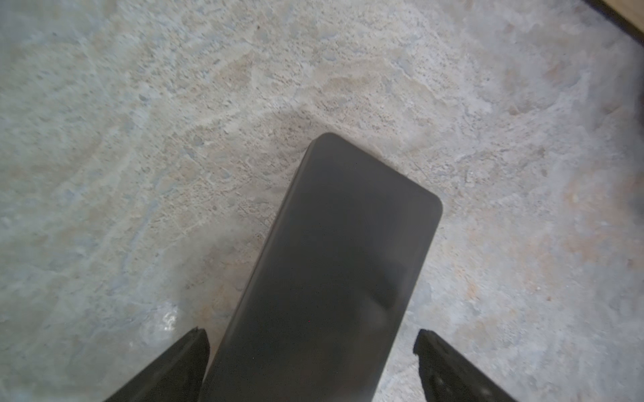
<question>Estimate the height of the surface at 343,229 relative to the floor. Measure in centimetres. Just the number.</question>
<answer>1.9</answer>
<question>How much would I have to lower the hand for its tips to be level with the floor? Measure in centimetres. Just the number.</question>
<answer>2.0</answer>
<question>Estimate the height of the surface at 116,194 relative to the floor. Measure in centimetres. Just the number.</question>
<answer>0.0</answer>
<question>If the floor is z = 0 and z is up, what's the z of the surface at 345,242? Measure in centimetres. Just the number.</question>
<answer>1.9</answer>
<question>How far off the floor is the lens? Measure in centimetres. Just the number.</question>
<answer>11.3</answer>
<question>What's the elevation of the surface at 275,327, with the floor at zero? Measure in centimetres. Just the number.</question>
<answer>2.3</answer>
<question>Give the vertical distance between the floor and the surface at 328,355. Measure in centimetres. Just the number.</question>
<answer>2.1</answer>
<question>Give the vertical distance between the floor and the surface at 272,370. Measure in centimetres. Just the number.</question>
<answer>2.2</answer>
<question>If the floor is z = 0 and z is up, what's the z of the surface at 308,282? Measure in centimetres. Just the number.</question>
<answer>2.1</answer>
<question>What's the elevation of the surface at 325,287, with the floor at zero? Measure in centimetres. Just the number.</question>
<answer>2.1</answer>
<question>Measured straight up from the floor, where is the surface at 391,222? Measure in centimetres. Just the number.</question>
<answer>1.8</answer>
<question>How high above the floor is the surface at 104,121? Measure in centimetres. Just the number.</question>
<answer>0.0</answer>
